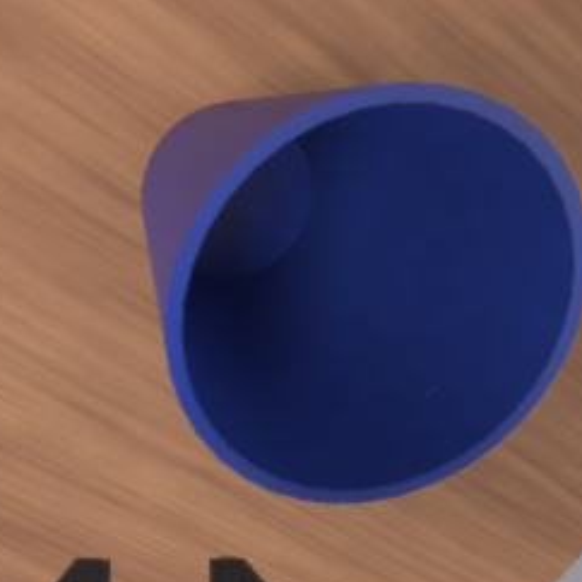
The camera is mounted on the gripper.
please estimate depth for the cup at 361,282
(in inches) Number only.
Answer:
8.5
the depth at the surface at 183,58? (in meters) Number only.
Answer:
0.227
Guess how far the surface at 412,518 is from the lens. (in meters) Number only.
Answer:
0.305
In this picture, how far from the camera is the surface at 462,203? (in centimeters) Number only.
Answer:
17.9
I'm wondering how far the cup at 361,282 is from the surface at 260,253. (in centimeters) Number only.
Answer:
4.4
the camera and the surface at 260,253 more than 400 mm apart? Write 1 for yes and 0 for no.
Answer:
0
